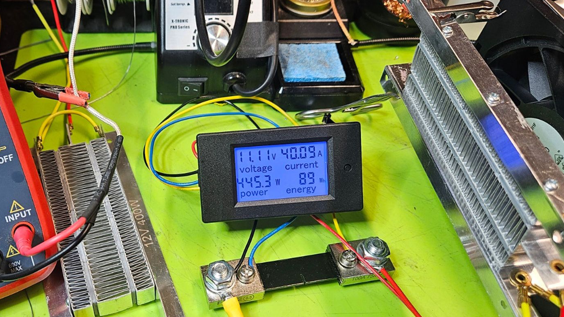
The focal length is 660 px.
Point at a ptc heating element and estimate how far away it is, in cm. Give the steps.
Pixel: (105, 244)
Opposite edges: (69, 144), (120, 309)
Size in the image = sqrt((120 - 69)^2 + (309 - 144)^2) = 173 px
True size: about 8.6 cm
Depth = focal length * true size / size in the image = 660 * 8.6 / 173 = 32.8 cm
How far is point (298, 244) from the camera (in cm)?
34.9
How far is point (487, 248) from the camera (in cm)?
30.5
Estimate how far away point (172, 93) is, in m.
0.41
